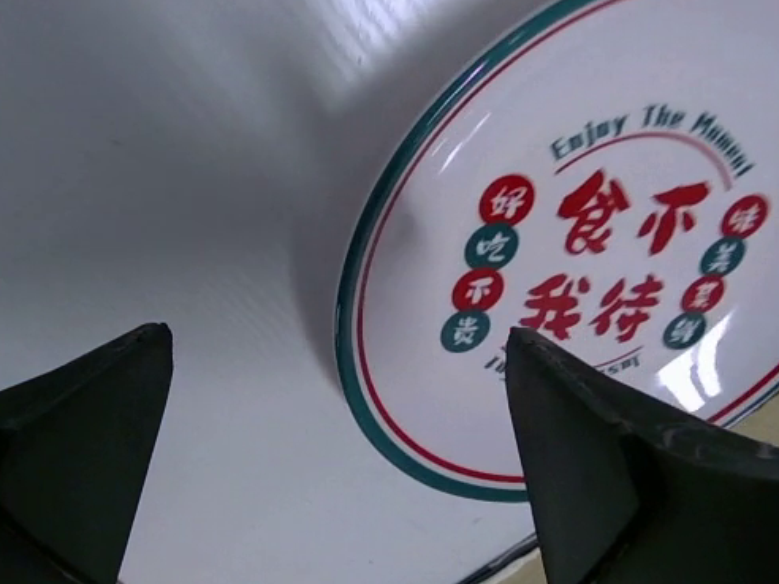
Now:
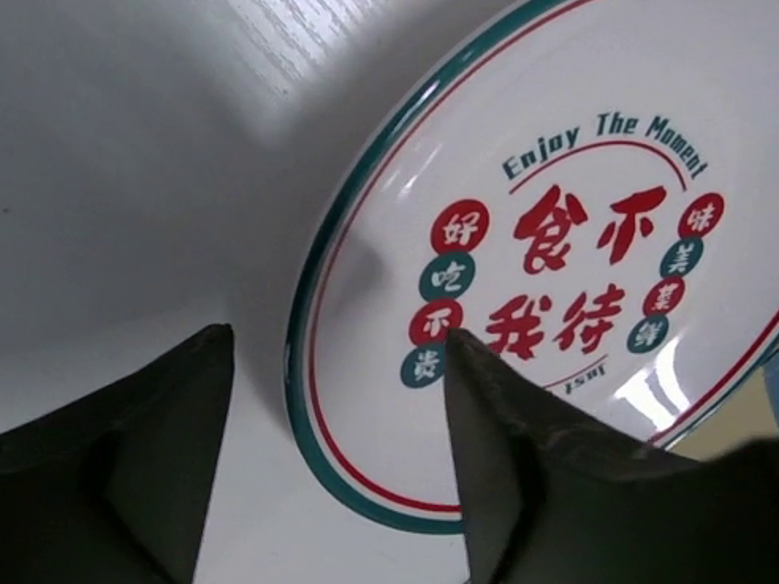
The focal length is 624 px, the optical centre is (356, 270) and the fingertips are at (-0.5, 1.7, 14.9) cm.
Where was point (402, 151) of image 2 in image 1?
[453, 122]
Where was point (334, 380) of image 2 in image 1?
[381, 337]
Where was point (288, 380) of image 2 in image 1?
[338, 335]
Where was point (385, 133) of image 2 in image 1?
[438, 104]
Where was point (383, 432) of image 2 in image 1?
[424, 394]
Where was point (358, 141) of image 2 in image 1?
[416, 109]
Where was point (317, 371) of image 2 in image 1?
[365, 326]
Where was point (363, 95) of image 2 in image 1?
[426, 69]
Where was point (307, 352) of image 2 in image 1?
[357, 307]
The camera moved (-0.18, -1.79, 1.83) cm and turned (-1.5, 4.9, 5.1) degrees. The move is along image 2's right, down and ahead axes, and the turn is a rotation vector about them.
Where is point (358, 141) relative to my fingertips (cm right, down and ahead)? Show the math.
In image 1: (416, 109)
Lens distortion: small
With the camera's turn undone = (416, 109) rotated by (1.5, -4.9, -5.1) degrees = (347, 90)
Parallax in y = 90 - 141 = -51 px
Pixels from centre = 90 - 270 = -180 px
Depth = (focal length × move down - pixels from centre × move ahead) / parallax = (624 × (-1.79) - (-180) × 1.83) / (-51) = (-1116.96 - (-329.4)) / (-51) = -787.56 / (-51) = 15.4 cm
Right of the camera = (x - centre x) × depth / focal length = (358 - 356) × 15.4 / 624 = 0.0 cm
Down from the camera = (y - centre y) × depth / focal length = (141 - 270) × 15.4 / 624 = -3.2 cm
Offset = (right, down, depth) - fingertips = (0.0, -3.2, 15.4) - (-0.5, 1.7, 14.9) = (0.5, -4.9, 0.5) cm
Is that point where the fingertips would close? no
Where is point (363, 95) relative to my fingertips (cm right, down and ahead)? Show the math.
In image 1: (426, 69)
Lens distortion: small
With the camera's turn undone = (426, 69) rotated by (1.5, -4.9, -5.1) degrees = (354, 49)
Parallax in y = 49 - 95 = -46 px
Pixels from centre = 49 - 270 = -221 px
Depth = (focal length × move down - pixels from centre × move ahead) / parallax = (624 × (-1.79) - (-221) × 1.83) / (-46) = (-1116.96 - (-404.43)) / (-46) = -712.53 / (-46) = 15.5 cm
Right of the camera = (x - centre x) × depth / focal length = (363 - 356) × 15.5 / 624 = 0.2 cm
Down from the camera = (y - centre y) × depth / focal length = (95 - 270) × 15.5 / 624 = -4.3 cm
Offset = (right, down, depth) - fingertips = (0.2, -4.3, 15.5) - (-0.5, 1.7, 14.9) = (0.7, -6.0, 0.6) cm
Is that point where the fingertips would close? no
